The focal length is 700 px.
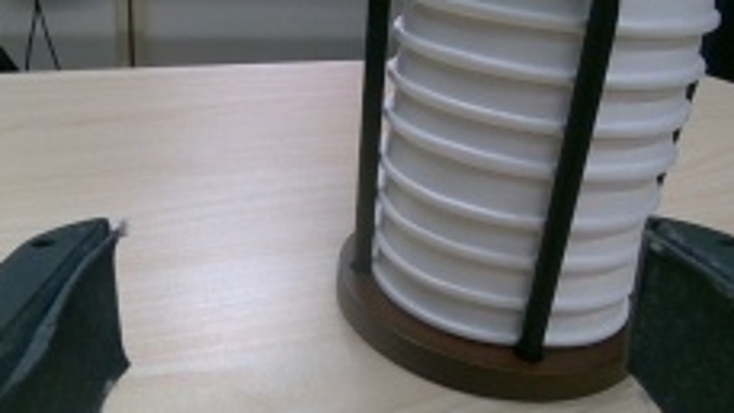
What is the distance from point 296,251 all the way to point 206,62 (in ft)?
4.863

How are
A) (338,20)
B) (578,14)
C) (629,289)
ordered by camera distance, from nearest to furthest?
(578,14), (629,289), (338,20)

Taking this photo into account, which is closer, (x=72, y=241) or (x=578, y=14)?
(x=72, y=241)

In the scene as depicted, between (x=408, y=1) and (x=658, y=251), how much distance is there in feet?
0.410

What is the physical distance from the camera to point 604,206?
193 millimetres

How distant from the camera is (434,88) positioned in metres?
0.192

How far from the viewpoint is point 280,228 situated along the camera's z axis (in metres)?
0.287

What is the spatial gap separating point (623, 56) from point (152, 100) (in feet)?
1.049

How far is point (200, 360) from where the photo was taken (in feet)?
0.671

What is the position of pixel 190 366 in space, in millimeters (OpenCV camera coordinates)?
(-52, 47, 201)

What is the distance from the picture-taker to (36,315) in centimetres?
7.0

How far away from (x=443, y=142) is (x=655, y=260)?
0.329 feet

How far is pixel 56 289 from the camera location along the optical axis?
7.6cm

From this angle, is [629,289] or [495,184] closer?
[495,184]

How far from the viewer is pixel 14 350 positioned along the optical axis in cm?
6.5

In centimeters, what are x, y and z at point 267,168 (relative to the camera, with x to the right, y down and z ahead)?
(-5.0, -1.9, 34.5)

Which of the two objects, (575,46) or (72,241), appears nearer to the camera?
(72,241)

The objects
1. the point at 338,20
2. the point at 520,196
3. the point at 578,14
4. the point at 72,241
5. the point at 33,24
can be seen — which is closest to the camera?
the point at 72,241

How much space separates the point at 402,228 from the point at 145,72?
1.073 feet

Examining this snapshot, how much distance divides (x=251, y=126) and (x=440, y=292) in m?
0.222

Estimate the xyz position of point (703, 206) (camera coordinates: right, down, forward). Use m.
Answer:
(0.164, 0.000, 0.357)

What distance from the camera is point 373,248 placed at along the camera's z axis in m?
0.233

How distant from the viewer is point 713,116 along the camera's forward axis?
20.11 inches
